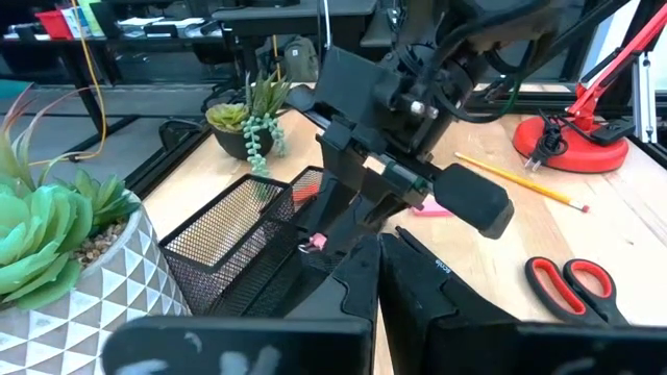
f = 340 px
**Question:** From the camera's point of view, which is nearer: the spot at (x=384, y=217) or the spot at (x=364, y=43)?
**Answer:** spot at (x=384, y=217)

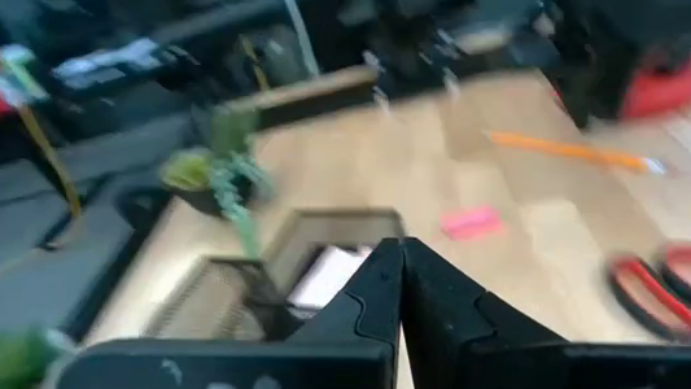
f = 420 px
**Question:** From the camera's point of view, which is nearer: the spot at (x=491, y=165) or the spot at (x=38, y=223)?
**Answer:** spot at (x=491, y=165)

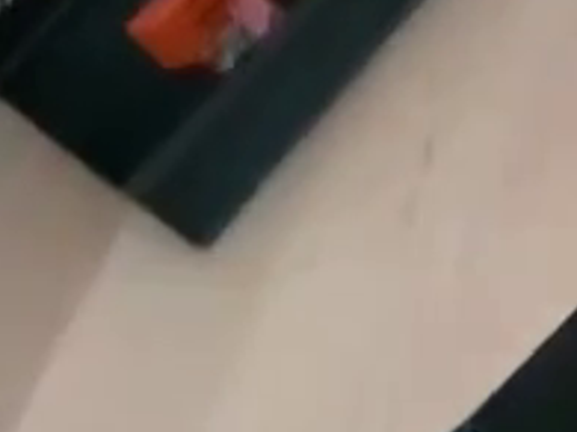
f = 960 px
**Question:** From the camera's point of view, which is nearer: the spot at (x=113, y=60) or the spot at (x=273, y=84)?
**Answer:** spot at (x=273, y=84)

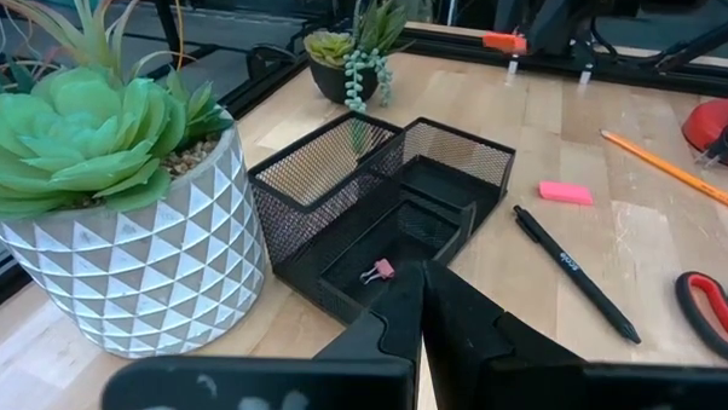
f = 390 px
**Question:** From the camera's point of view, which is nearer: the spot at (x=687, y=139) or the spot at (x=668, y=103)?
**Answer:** spot at (x=687, y=139)

